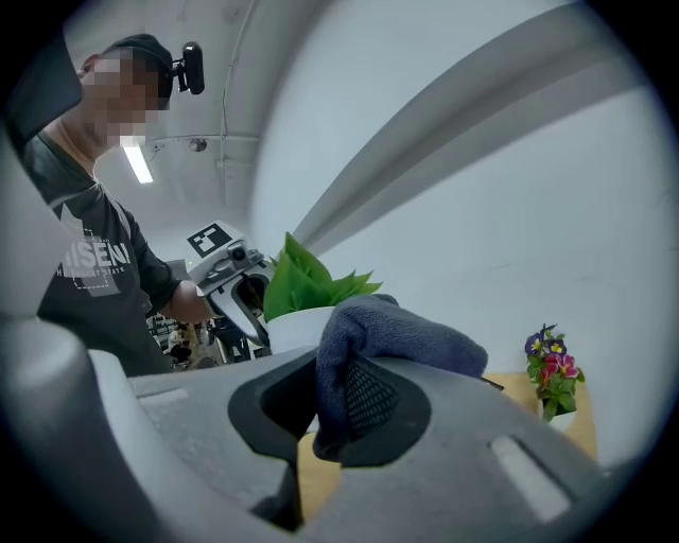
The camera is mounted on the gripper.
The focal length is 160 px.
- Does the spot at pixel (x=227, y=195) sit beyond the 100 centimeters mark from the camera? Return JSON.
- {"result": true}
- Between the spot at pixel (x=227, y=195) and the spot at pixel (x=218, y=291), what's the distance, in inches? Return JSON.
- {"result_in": 117.3}
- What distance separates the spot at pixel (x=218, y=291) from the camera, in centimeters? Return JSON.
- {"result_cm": 17.4}
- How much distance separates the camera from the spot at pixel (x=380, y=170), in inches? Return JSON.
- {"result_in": 20.4}
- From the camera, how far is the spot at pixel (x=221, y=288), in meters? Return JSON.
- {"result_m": 0.179}
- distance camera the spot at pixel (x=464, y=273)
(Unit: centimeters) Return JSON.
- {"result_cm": 37.9}
